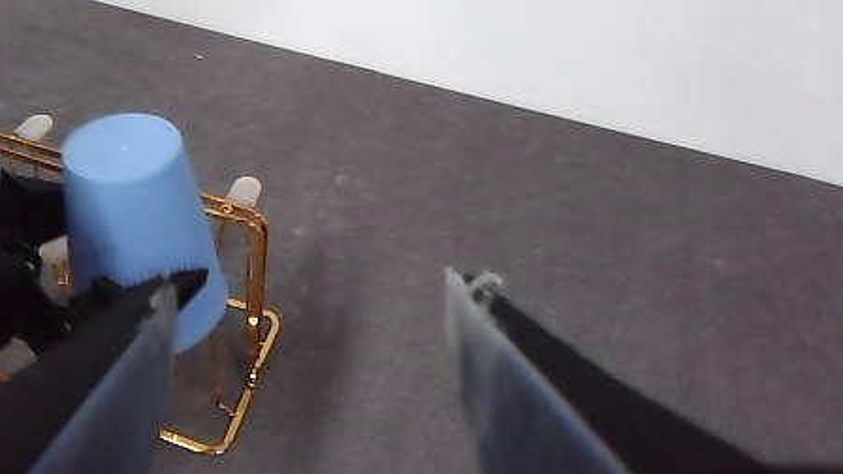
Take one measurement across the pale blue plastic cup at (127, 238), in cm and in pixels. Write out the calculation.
True size: about 5.7 cm
Edge pixels: (70, 255), (205, 216)
Size in pixels = sqrt((205 - 70)^2 + (255 - 216)^2) = 141 px
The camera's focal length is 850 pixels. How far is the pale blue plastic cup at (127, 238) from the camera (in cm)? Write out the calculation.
Distance = focal length * true size / size in pixels = 850 * 5.7 / 141 = 34.4 cm
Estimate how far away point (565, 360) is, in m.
0.10
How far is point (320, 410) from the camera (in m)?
0.61
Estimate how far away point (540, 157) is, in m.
0.86
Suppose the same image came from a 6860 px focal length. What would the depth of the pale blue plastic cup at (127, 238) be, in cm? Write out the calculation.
Distance = focal length * true size / size in pixels = 6860 * 5.7 / 141 = 277.3 cm
